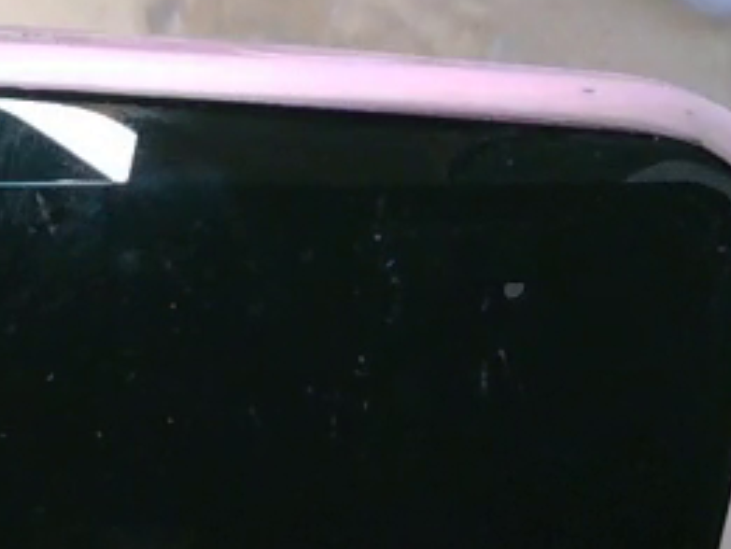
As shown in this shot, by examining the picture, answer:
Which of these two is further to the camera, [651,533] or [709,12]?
[709,12]

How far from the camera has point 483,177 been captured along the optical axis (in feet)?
0.264

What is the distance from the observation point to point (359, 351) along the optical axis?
3.20 inches

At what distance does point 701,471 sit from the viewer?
0.282 feet

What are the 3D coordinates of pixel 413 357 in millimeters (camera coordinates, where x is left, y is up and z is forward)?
(-3, -6, 82)

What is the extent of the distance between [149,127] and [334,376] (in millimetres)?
23

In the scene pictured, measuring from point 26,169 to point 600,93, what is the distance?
0.042 metres

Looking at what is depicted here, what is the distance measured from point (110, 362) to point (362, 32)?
0.183 m

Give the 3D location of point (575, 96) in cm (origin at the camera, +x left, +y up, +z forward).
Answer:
(-1.5, 1.3, 8.0)

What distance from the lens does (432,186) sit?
8.1 centimetres

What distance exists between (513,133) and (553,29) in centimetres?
18.7

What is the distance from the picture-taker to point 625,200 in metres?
0.081

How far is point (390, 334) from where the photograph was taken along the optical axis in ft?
0.266

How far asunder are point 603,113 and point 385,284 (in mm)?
20

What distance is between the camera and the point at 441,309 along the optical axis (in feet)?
0.266

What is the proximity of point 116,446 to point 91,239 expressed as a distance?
0.016 m

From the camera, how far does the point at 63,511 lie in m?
0.082

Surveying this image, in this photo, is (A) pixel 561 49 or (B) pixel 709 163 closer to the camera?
(B) pixel 709 163

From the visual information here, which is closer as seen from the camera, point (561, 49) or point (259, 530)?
point (259, 530)

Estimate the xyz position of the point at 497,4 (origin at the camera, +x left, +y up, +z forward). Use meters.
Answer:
(-0.031, 0.063, 0.256)

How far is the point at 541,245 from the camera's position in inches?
3.19
